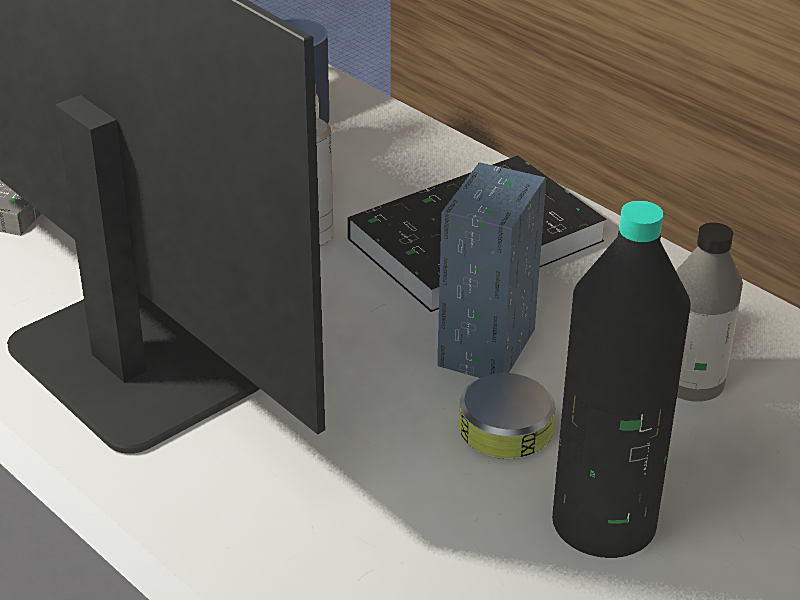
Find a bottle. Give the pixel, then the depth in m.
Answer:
[709,313], 1.341 m

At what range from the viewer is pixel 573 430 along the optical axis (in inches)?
46.79

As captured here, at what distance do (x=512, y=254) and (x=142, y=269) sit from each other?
326mm

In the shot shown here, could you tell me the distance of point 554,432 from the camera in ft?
4.486

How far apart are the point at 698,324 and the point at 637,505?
8.34 inches

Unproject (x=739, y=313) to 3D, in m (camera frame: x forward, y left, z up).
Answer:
(1.511, -0.338, -0.013)

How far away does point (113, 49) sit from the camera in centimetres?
121.1

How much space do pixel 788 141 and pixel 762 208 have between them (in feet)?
0.323

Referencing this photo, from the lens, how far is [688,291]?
1339 mm

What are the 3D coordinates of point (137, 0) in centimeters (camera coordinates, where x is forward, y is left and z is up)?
(115.0, 19.9, 22.7)

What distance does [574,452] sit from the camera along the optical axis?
3.931 ft

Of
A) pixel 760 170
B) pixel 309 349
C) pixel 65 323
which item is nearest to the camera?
pixel 309 349

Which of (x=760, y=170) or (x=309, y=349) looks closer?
(x=309, y=349)

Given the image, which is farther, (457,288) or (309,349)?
(457,288)

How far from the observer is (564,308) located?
1.515 m

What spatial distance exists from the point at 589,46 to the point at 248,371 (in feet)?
2.545

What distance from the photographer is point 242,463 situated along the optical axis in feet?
4.370

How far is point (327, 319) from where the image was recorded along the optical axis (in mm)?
1498
